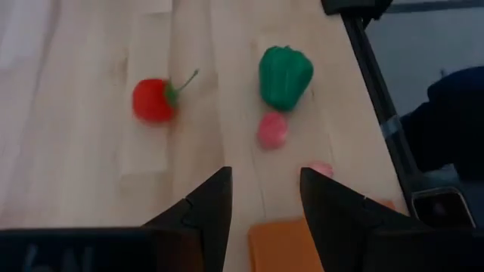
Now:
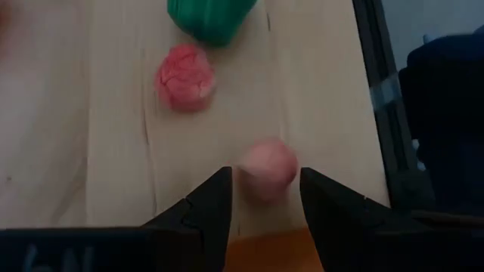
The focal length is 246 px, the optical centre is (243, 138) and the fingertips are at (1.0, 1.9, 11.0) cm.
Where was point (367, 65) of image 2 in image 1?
[376, 110]
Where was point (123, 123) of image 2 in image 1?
[241, 157]
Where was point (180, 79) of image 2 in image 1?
[271, 131]
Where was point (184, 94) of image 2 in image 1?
[273, 138]
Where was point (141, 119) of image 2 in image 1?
[249, 154]
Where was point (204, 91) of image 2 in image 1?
[283, 136]
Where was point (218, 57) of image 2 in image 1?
[288, 118]
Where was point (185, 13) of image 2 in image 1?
[273, 97]
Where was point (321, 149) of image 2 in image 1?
[353, 164]
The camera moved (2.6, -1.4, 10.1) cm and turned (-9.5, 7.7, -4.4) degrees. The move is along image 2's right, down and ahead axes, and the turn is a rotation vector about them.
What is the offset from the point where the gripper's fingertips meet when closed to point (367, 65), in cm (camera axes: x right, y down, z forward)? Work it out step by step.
In image 1: (376, 110)
Lens distortion: small
Corrected for the turn = (376, 110) rotated by (9.5, -7.7, 4.4) degrees = (342, 79)
Disparity in x = 342 − 367 = -25 px
Pixels from centre = 342 − 243 = 99 px
Depth = (focal length × move right − pixels from centre × move ahead) ÷ disparity = (246 × 2.6 − 99 × 10.1) ÷ (-25) = (639.6 − 999.9) ÷ (-25) = -360.3 ÷ (-25) = 14.4 cm
Right of the camera = (x − centre x) × depth ÷ focal length = (367 − 243) × 14.4 ÷ 246 = 7.3 cm
Down from the camera = (y − centre y) × depth ÷ focal length = (65 − 138) × 14.4 ÷ 246 = -4.3 cm
Offset = (right, down, depth) − fingertips = (7.3, -4.3, 14.4) − (1.0, 1.9, 11.0) = (6.3, -6.2, 3.4) cm
Is that point where the fingertips would close? no
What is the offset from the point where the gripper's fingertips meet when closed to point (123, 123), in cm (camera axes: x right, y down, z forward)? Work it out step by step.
In image 1: (241, 157)
Lens distortion: small
Corrected for the turn = (241, 157) rotated by (9.5, -7.7, 4.4) degrees = (208, 115)
Disparity in x = 208 − 123 = 85 px
Pixels from centre = 208 − 243 = -35 px
Depth = (focal length × move right − pixels from centre × move ahead) ÷ disparity = (246 × 2.6 − (-35) × 10.1) ÷ 85 = (639.6 − (-353.5)) ÷ 85 = 993.1 ÷ 85 = 11.7 cm
Right of the camera = (x − centre x) × depth ÷ focal length = (123 − 243) × 11.7 ÷ 246 = -5.7 cm
Down from the camera = (y − centre y) × depth ÷ focal length = (123 − 138) × 11.7 ÷ 246 = -0.7 cm
Offset = (right, down, depth) − fingertips = (-5.7, -0.7, 11.7) − (1.0, 1.9, 11.0) = (-6.7, -2.6, 0.7) cm
Is that point where the fingertips would close? no
